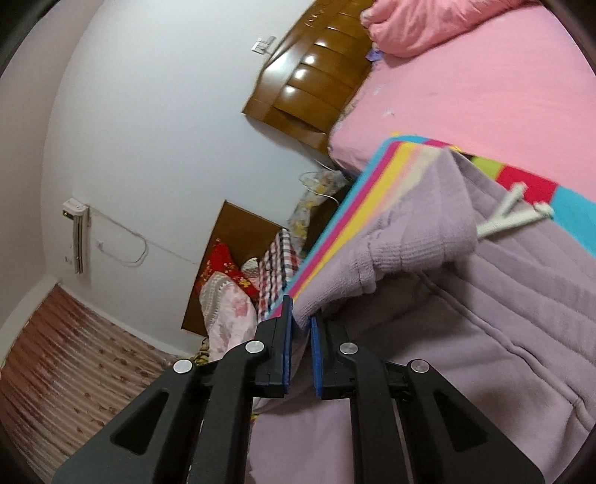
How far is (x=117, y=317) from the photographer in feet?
6.479

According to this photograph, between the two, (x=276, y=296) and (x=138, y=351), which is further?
(x=138, y=351)

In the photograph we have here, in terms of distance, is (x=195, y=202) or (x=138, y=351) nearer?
(x=195, y=202)

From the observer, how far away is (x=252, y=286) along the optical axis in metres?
1.506

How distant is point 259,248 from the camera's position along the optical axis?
172.4cm

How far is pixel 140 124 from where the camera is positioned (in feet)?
4.049

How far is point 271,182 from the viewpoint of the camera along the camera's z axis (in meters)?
1.545

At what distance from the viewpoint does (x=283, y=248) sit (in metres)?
1.418

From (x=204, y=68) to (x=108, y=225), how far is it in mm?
1543

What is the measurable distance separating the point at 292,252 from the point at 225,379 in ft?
4.339

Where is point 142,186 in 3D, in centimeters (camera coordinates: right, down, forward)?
(-122.9, -47.1, 144.5)

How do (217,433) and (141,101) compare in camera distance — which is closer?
(217,433)

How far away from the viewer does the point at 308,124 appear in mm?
1243

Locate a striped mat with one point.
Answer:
(376, 185)

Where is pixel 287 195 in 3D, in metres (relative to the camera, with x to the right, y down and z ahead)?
(-0.091, -0.362, 1.595)

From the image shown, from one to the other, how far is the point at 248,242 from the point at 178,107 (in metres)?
1.149

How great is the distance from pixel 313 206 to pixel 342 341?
1159 millimetres

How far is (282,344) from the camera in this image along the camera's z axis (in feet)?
0.274

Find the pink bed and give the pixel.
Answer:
(484, 93)
